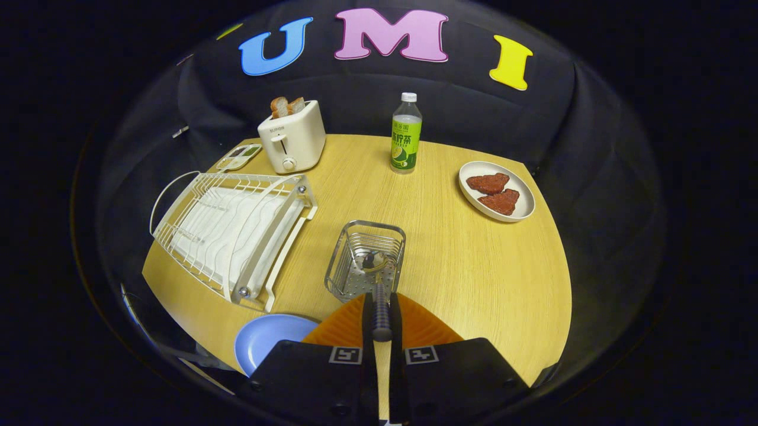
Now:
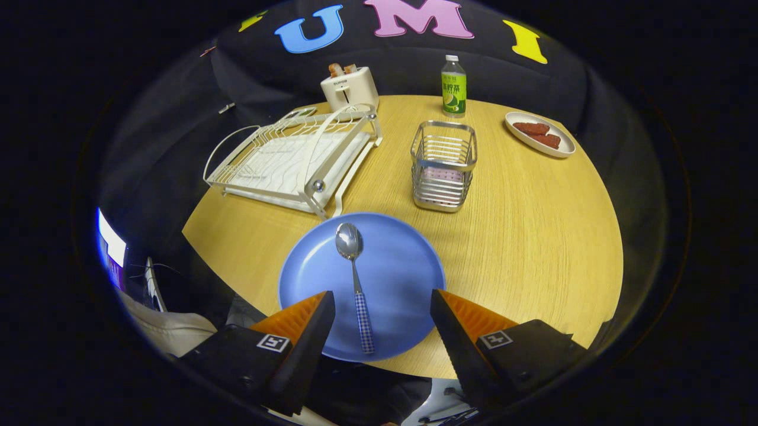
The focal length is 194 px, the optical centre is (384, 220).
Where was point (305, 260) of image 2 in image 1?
[254, 342]
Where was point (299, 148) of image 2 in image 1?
[235, 207]
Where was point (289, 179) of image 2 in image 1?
[227, 249]
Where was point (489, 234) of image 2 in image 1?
hidden
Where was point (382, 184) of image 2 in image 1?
[312, 272]
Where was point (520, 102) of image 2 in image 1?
[483, 140]
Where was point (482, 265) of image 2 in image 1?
hidden
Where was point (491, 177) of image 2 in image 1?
[427, 263]
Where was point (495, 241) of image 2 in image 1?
hidden
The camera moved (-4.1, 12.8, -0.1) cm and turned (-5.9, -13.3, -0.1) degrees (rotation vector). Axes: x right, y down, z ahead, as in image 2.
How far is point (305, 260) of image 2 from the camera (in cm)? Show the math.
Match in image 1: (254, 342)
Lens distortion: too large to triangulate
Depth: about 24.4 cm
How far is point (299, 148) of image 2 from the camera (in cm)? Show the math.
Match in image 1: (235, 207)
Lens distortion: too large to triangulate
Depth: about 42.6 cm
